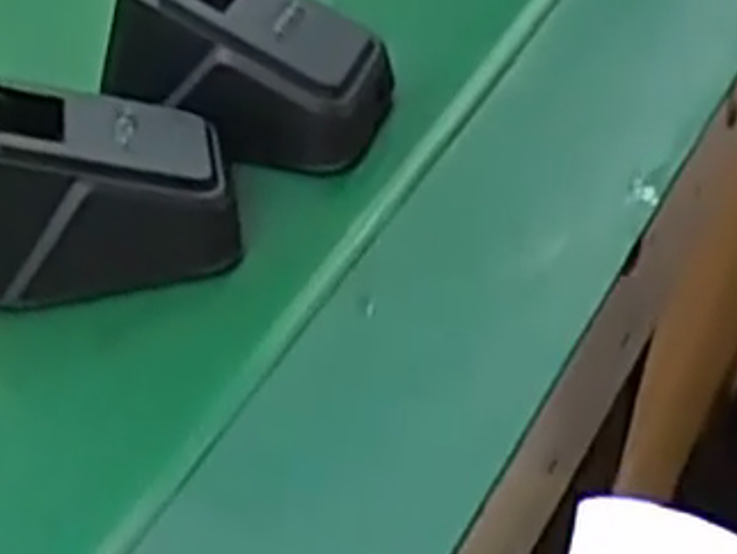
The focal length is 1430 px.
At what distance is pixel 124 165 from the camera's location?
0.31 metres

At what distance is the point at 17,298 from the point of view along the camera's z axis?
313mm

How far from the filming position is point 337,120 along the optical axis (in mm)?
340

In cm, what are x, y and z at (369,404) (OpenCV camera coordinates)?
(0.0, 2.6, 29.6)

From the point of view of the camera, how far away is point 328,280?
1.053ft

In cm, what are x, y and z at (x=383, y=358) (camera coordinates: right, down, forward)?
(0.3, 1.7, 30.4)

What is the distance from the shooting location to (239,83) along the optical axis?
13.36 inches

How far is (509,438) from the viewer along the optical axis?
29.1 cm

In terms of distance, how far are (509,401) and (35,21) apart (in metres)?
1.78

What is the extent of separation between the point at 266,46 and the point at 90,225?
0.06 m

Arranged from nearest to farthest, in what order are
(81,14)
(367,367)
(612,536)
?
(612,536) → (367,367) → (81,14)

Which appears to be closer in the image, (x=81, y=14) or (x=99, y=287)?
(x=99, y=287)

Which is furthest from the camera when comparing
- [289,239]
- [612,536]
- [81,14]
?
[81,14]

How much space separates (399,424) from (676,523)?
6.3 cm

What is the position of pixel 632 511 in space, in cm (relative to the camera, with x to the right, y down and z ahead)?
(4.6, 4.1, 25.4)

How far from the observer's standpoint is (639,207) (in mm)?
321

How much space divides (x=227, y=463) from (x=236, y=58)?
10.7 centimetres

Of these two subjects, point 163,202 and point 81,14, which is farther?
point 81,14

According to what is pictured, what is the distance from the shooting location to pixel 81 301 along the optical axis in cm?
31.6

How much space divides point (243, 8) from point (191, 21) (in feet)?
0.05

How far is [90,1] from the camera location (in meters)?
1.94

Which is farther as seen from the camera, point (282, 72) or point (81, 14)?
point (81, 14)

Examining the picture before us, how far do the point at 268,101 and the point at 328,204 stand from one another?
1.11 inches
